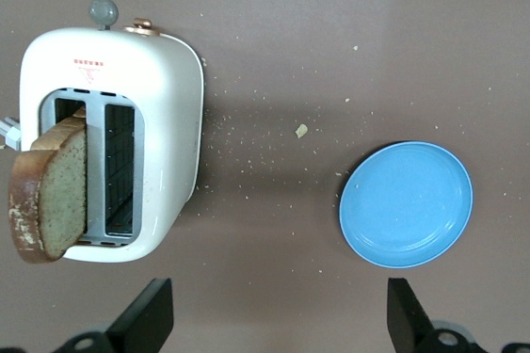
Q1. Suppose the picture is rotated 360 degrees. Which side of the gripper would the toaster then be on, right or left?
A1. left

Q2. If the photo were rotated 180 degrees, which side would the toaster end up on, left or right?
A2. right

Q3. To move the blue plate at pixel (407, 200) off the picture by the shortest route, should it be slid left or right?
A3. right

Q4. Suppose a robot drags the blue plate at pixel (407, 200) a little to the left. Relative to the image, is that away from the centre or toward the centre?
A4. toward the centre

